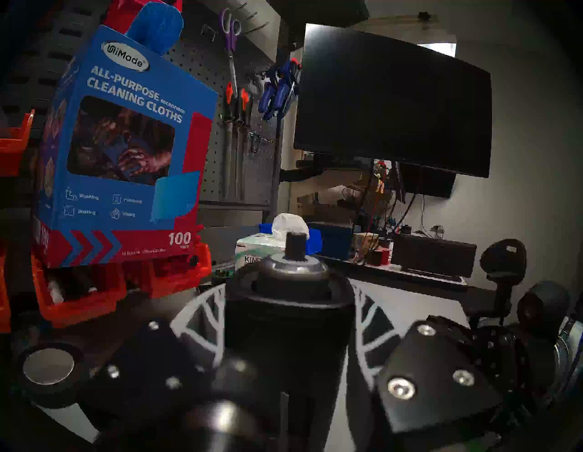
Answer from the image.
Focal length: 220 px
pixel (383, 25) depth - 868 mm
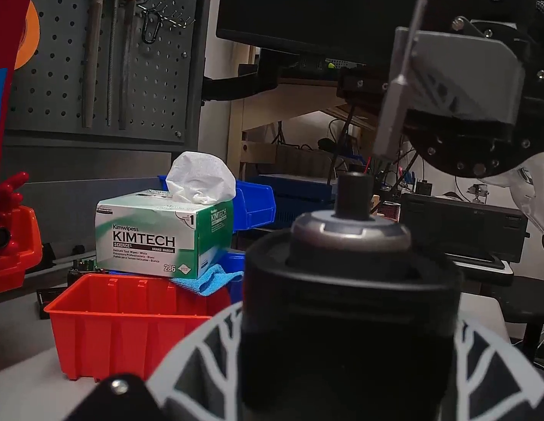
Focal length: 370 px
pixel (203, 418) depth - 79 mm
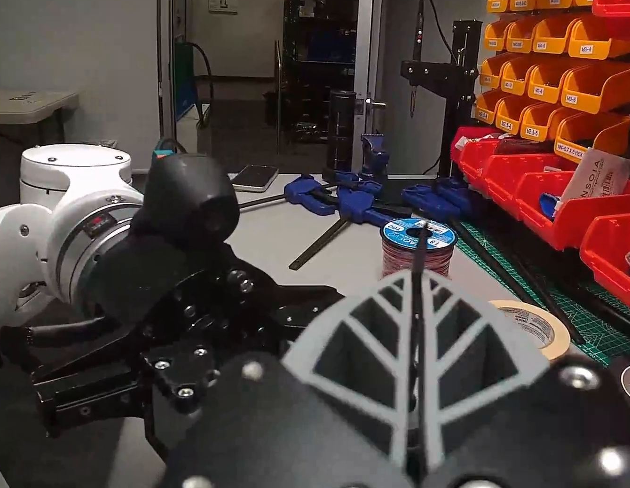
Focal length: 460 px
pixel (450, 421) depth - 73 mm
